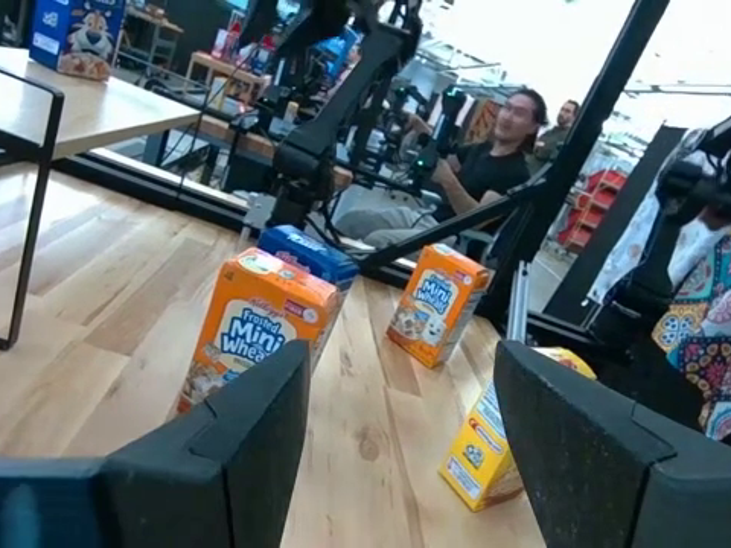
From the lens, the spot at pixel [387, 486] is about 36.3 centimetres away.
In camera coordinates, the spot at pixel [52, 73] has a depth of 50.7 centimetres.
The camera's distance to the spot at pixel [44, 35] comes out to 51.7 centimetres.
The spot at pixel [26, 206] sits 54.8 centimetres from the camera.
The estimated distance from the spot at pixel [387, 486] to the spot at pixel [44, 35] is 56.4 centimetres.
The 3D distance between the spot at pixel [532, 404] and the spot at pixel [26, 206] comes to 62.5 centimetres.
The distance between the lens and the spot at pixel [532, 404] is 8.6 centimetres.
